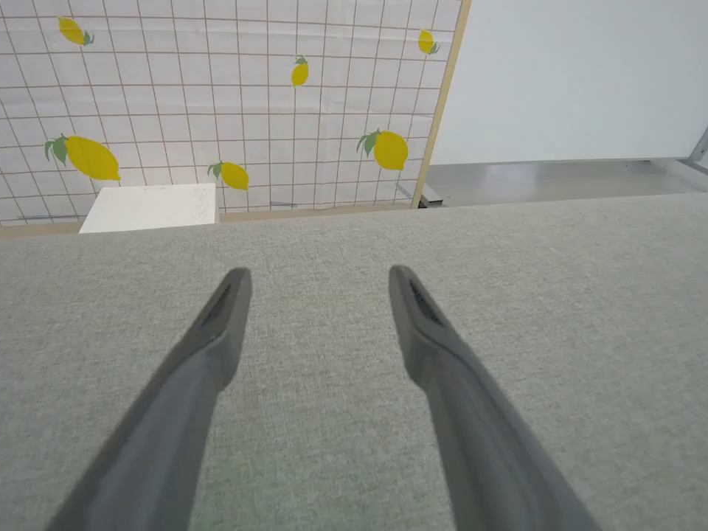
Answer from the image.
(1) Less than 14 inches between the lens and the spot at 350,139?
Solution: no
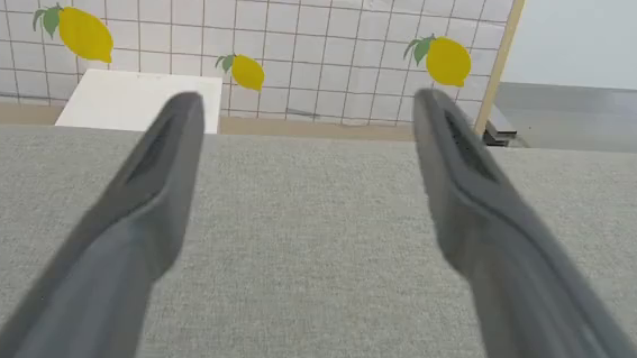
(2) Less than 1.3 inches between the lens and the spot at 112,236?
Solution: no
